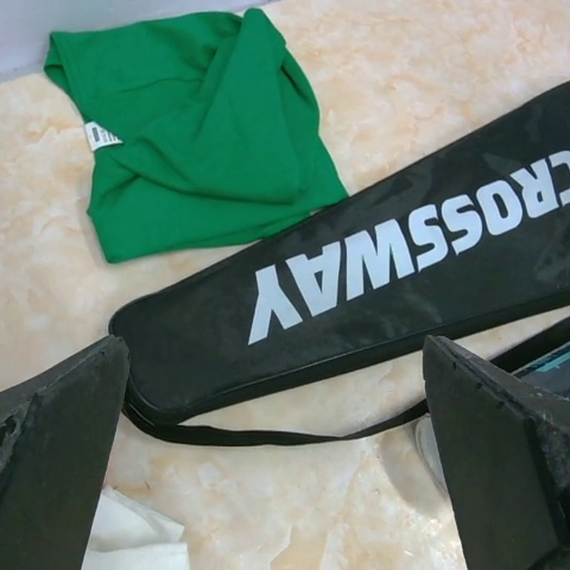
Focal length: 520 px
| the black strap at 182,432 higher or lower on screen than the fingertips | lower |
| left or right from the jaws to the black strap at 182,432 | left |
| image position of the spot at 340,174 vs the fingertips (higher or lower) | higher |
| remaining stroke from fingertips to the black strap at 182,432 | 6.7 cm |
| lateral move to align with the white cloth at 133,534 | left 8.2 cm |
